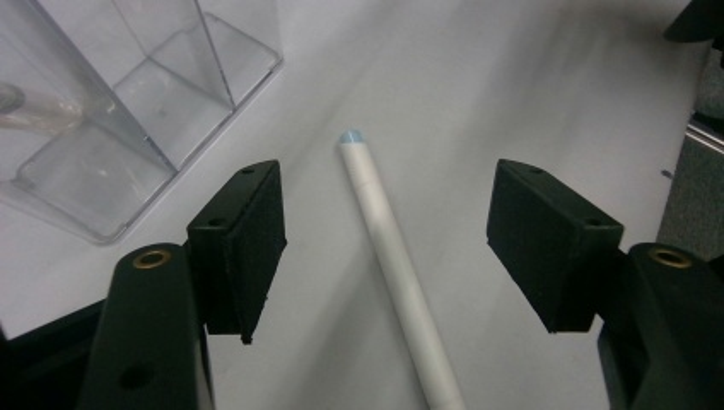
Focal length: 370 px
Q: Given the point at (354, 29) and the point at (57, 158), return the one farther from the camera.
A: The point at (354, 29)
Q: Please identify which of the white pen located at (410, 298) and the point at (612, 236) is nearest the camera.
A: The point at (612, 236)
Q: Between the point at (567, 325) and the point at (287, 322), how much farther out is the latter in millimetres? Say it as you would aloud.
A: Seventy millimetres
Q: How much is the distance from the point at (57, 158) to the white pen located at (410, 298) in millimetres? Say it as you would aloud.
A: One hundred twenty-eight millimetres
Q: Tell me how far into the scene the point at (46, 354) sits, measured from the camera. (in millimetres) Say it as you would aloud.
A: Sixty-one millimetres
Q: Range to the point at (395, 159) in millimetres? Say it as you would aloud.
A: One hundred eighty-three millimetres
